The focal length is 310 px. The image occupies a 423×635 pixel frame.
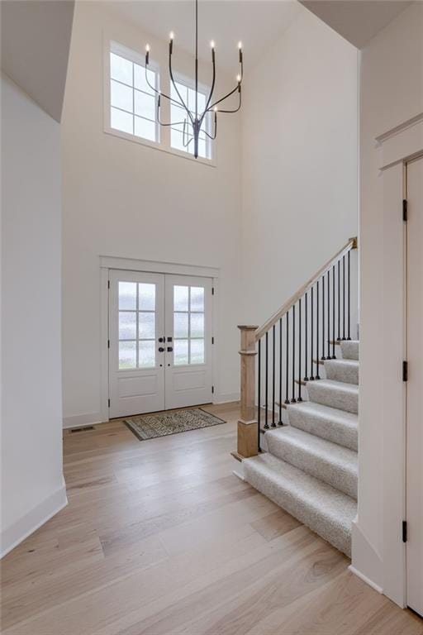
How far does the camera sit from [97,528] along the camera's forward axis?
205 centimetres

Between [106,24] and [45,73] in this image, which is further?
[106,24]

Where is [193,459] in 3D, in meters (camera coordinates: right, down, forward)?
(-0.17, 1.38, 3.05)

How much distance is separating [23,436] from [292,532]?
6.01 feet

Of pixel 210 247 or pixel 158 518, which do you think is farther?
pixel 210 247

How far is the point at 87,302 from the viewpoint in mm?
4152

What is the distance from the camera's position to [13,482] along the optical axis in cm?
194

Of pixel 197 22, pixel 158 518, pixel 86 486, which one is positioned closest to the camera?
pixel 158 518

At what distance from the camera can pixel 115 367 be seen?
4.34 m

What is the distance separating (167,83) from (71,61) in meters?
1.38

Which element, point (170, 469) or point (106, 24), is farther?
point (106, 24)

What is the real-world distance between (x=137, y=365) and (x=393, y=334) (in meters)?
3.63

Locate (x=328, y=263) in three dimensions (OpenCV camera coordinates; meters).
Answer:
(1.30, -0.60, 3.49)

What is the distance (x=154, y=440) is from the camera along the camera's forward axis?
11.6ft

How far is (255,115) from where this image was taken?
5145 millimetres

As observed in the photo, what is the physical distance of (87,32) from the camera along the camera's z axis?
4.16m

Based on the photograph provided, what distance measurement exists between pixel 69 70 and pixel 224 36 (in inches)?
92.7

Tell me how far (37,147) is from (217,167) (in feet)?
11.7

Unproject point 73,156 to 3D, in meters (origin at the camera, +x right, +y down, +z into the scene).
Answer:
(-1.78, -2.07, 4.05)

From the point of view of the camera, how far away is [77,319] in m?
4.08

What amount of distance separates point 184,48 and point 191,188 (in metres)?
2.11

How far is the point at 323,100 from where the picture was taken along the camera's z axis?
160 inches

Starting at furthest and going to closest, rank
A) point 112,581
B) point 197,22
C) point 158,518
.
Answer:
point 197,22 > point 158,518 > point 112,581
